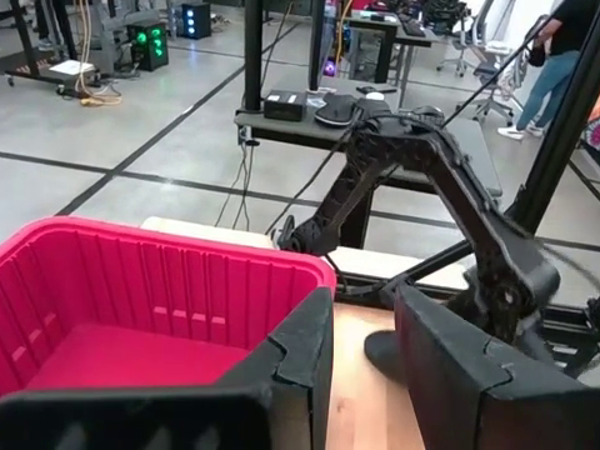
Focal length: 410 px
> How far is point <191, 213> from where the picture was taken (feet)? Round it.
8
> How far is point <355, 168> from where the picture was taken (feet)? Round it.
2
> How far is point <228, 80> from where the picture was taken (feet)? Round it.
16
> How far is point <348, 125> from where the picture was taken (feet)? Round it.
4
